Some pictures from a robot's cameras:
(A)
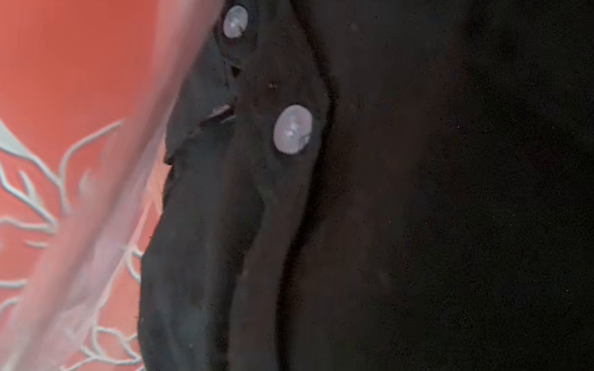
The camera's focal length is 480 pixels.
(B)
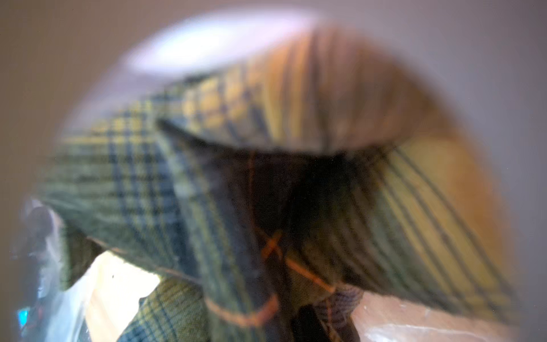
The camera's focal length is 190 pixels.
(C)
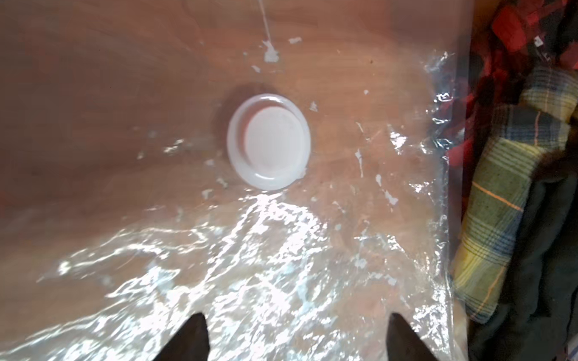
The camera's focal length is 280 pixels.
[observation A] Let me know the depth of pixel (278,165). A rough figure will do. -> 105 millimetres
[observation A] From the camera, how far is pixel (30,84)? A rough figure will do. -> 499 millimetres
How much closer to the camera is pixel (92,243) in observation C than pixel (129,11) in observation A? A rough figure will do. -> 354 millimetres
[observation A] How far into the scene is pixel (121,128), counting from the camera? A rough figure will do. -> 528 millimetres
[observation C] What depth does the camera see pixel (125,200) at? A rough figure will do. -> 150 millimetres
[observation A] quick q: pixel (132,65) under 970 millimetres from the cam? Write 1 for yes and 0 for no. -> 1
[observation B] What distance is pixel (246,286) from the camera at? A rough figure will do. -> 52 millimetres
